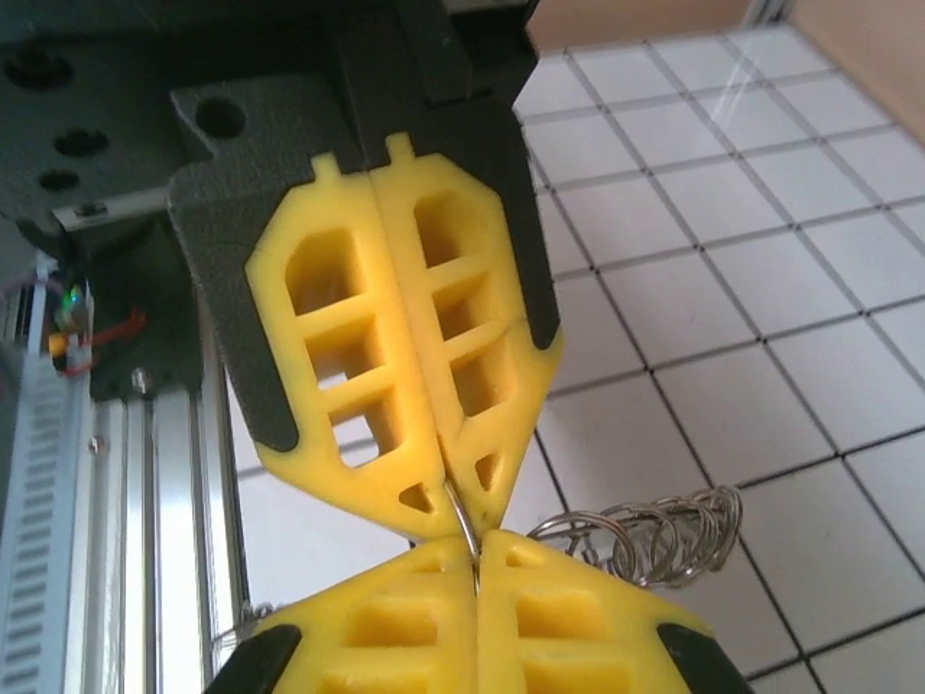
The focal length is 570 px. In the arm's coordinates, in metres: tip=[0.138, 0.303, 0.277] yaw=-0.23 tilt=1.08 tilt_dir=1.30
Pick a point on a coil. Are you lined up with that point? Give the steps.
Coil: pixel (659, 542)
Spot straight below the gripper: below the picture
Offset right in the picture ≈ 0.136 m
Offset up in the picture ≈ 0.082 m
Picture right, in the arm's axes = (cos(yaw), sin(yaw)) = (cos(-0.23), sin(-0.23)) = (0.974, -0.228)
Picture up, in the arm's axes = (-sin(yaw), cos(yaw)) = (0.228, 0.974)
Move = offset right × picture right + offset up × picture up = 0.136 × (0.974, -0.228) + 0.082 × (0.228, 0.974) = (0.151, 0.049) m
Goal = tip + move = (0.138, 0.303) + (0.151, 0.049) = (0.289, 0.352) m
Distance to move = √(0.151² + 0.049²) = 0.159 m
Lined up (within 0.02 m)? 0.159 ≥ 0.02, so no
